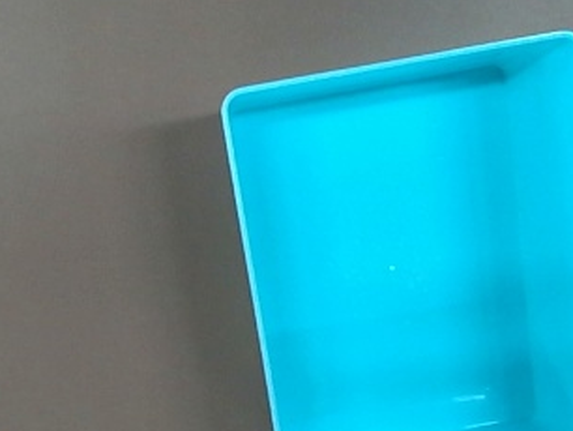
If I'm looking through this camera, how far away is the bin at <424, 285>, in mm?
619 millimeters
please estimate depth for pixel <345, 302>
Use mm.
611 millimeters
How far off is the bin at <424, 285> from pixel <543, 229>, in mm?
102 millimeters
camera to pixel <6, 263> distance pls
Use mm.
566 millimeters
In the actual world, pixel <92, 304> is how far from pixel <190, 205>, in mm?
115 millimeters
